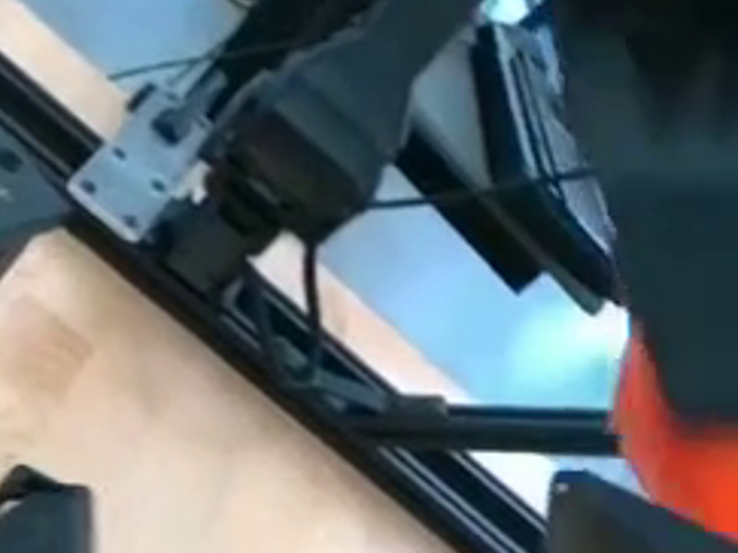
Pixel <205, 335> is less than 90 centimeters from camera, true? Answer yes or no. yes
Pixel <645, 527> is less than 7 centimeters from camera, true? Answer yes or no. no
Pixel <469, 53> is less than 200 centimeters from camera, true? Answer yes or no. yes
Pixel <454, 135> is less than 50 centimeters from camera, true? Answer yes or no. no
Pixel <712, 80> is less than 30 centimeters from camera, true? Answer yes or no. yes
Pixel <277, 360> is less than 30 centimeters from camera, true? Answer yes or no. no
